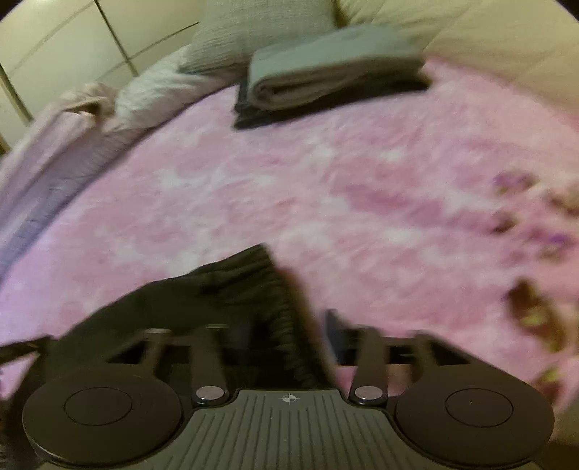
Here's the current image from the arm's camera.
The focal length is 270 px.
1. In this picture, how far from the camera is the surface at (499, 288)? Answer in centimetres. Leave out the unit.
13.8
2. Give the pixel coordinates of a pink-and-white mottled blanket.
(325, 173)
3. hey which is further back, the surface at (287, 123) or the surface at (96, 212)
surface at (96, 212)
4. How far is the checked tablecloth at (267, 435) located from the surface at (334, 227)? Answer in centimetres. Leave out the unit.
no checked tablecloth in this image
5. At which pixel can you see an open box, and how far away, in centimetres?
no open box in this image
